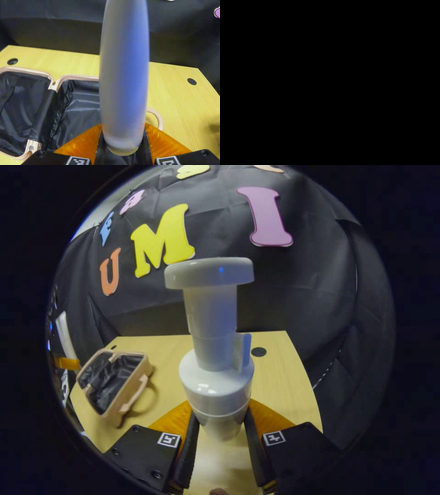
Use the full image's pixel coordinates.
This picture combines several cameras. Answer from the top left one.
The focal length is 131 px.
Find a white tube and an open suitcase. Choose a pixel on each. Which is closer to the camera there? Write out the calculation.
White tube: pixel (124, 74), depth ≈ 7.0 cm
Open suitcase: pixel (27, 112), depth ≈ 21.8 cm
Depths: 7.0 < 21.8
Closer: white tube
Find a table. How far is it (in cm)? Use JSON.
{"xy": [189, 107], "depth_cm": 41.7}
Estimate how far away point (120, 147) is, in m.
0.091
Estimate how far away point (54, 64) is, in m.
0.460
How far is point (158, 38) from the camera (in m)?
0.543
